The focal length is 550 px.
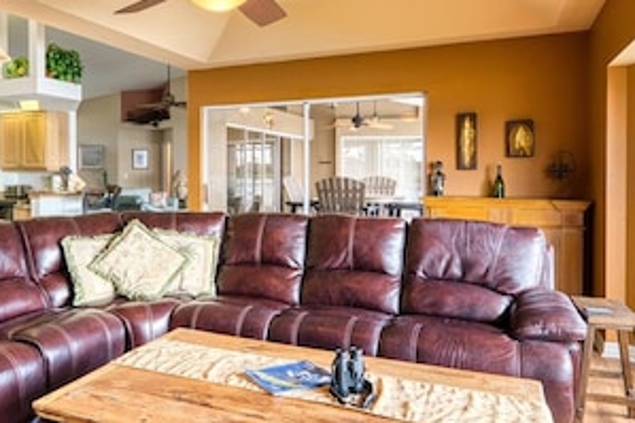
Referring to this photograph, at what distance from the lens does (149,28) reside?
182 inches

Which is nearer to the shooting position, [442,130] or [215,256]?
[215,256]

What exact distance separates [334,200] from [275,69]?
1537 millimetres

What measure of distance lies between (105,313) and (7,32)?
4.24 meters

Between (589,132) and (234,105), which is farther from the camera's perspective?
(234,105)

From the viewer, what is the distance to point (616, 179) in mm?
4369

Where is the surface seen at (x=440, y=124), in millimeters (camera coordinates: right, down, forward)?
(1057, -816, 5297)

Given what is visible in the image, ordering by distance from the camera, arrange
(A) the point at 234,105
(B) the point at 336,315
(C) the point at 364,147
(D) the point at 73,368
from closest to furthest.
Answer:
(D) the point at 73,368 < (B) the point at 336,315 < (A) the point at 234,105 < (C) the point at 364,147

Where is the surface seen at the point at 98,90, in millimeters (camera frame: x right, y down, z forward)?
(-3900, -2146, 9012)

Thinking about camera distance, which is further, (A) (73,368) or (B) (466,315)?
(B) (466,315)

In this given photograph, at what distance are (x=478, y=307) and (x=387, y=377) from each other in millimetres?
1265

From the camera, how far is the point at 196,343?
2.45 m

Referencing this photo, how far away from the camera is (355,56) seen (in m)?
5.52

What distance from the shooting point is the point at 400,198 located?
250 inches

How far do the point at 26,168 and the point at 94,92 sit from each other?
11.5ft

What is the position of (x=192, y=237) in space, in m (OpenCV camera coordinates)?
(-0.90, 0.17, 3.72)

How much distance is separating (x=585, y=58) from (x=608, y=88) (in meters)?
0.75

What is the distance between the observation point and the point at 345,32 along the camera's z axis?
16.8ft

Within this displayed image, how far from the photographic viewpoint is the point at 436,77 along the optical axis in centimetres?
530

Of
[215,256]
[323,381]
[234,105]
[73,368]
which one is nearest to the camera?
[323,381]

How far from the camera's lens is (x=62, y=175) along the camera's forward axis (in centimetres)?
542

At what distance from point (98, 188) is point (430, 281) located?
7217mm

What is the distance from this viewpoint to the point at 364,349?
113 inches
